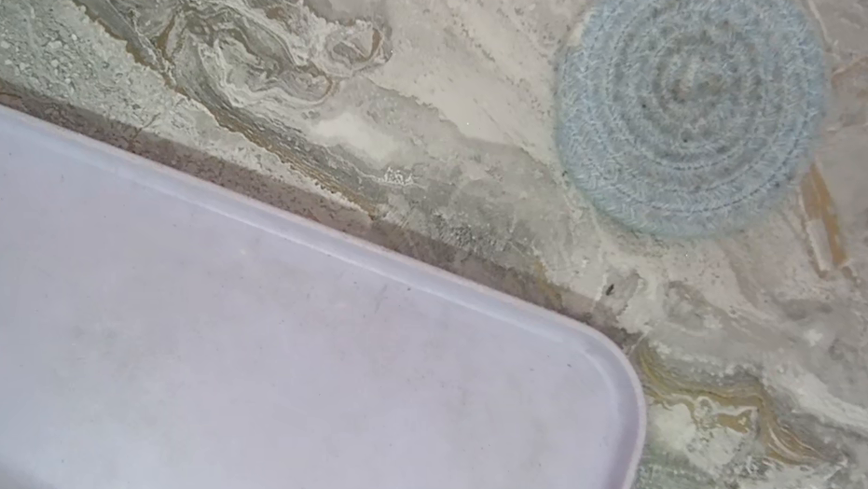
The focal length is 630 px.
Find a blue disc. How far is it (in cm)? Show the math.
Location: (691, 71)
Opposite edges: (557, 92), (827, 99)
Apparent size = √((827 - 557)² + (99 - 92)²) = 270 px
Physical size ≈ 10.4 cm
Depth = focal length × physical size / apparent size = 630 × 10.4 / 270 = 24.3 cm
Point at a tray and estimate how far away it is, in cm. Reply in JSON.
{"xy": [45, 385], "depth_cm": 26.2}
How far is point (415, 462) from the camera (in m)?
0.251
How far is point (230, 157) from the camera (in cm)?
26.7
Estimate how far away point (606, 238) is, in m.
0.255
